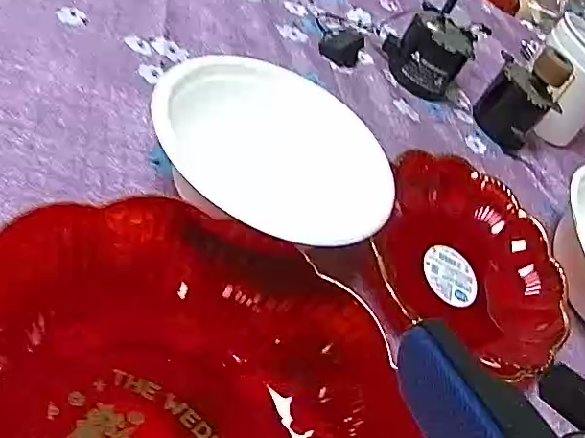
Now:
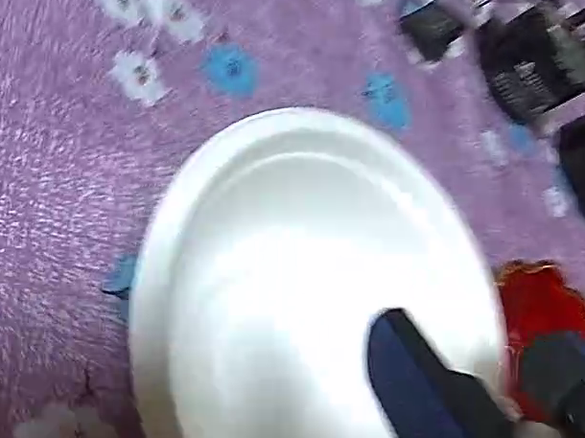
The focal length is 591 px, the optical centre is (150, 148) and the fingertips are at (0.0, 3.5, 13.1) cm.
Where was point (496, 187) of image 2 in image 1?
[409, 129]
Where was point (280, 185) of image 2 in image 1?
[226, 92]
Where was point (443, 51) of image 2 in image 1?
[355, 59]
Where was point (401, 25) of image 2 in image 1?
[320, 48]
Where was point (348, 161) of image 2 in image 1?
[259, 78]
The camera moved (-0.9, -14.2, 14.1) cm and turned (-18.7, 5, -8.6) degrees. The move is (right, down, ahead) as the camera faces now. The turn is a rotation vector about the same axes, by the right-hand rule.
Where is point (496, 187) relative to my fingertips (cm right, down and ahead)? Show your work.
Same point in image 1: (409, 129)
Lens distortion: significant, but it mostly cancels in the depth
With the camera's turn undone = (409, 129) rotated by (18.7, -5, 8.6) degrees = (376, -31)
Disparity in y = -31 − 187 = -218 px
Pixels from centre = -31 − 148 = -179 px
Depth = (focal length × move down − pixels from centre × move ahead) ÷ disparity = (591 × (-14.2) − (-179) × 14.1) ÷ (-218) = (-8392.2 − (-2523.9)) ÷ (-218) = -5868.3 ÷ (-218) = 26.9 cm
Right of the camera ≈ 18.0 cm
Down from the camera ≈ 2.0 cm
From the fingertips = (right, down, depth) − fingertips = (18.0, 2.0, 26.9) − (0.0, 3.5, 13.1) = (18.0, -1.5, 13.8) cm
Between the fingers? no
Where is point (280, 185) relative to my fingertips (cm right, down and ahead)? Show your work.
Same point in image 1: (226, 92)
Lens distortion: small
With the camera's turn undone = (226, 92) rotated by (18.7, -5, 8.6) degrees = (201, -105)
Disparity in y = -105 − 185 = -290 px
Pixels from centre = -105 − 148 = -253 px
Depth = (focal length × move down − pixels from centre × move ahead) ÷ disparity = (591 × (-14.2) − (-253) × 14.1) ÷ (-290) = (-8392.2 − (-3567.3)) ÷ (-290) = -4824.9 ÷ (-290) = 16.6 cm
Right of the camera = (x − centre x) × depth ÷ focal length = (280 − 150) × 16.6 ÷ 591 = 3.7 cm
Down from the camera = (y − centre y) × depth ÷ focal length = (185 − 148) × 16.6 ÷ 591 = 1.0 cm
From the fingertips = (right, down, depth) − fingertips = (3.7, 1.0, 16.6) − (0.0, 3.5, 13.1) = (3.7, -2.5, 3.5) cm
Between the fingers? no
